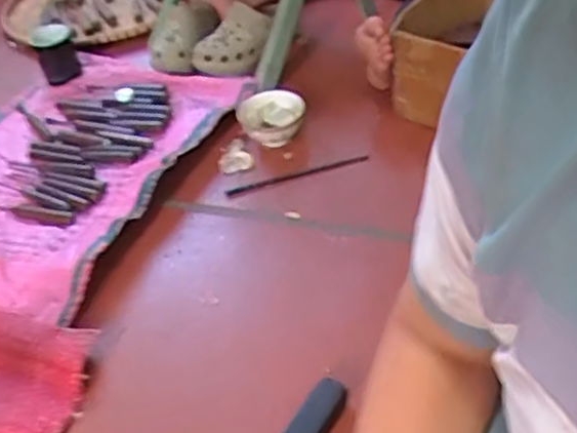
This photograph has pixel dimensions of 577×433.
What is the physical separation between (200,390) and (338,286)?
0.779 feet

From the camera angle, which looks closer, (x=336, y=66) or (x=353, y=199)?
(x=353, y=199)

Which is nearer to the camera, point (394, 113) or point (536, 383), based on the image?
point (536, 383)

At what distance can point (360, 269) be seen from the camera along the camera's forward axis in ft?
3.062

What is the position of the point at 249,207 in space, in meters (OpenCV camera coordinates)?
(-0.059, -0.013, 0.998)

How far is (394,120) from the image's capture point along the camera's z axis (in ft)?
3.540

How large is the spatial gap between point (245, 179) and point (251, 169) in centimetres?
2.1

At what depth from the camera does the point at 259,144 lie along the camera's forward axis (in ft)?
3.513

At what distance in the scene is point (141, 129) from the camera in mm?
1125

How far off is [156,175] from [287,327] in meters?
0.290

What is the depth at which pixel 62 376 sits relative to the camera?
0.777m

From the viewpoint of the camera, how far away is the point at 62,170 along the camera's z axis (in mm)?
1081

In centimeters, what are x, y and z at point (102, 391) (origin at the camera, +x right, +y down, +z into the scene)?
(-21.8, 20.5, 77.9)

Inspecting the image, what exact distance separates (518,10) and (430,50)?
29.75 inches

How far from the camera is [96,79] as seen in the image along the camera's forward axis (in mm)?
1240

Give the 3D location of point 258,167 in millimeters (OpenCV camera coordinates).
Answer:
(-47, -78, 1060)

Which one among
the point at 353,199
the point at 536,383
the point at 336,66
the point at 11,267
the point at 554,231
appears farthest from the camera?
the point at 336,66

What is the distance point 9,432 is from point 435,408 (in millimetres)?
546

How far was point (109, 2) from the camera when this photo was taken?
1399 millimetres

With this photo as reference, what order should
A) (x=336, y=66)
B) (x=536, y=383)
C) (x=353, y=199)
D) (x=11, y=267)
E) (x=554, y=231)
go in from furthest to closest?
(x=336, y=66) → (x=353, y=199) → (x=11, y=267) → (x=536, y=383) → (x=554, y=231)

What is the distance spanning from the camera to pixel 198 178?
1.028 m

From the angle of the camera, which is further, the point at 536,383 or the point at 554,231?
the point at 536,383

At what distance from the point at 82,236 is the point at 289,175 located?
1.041 ft
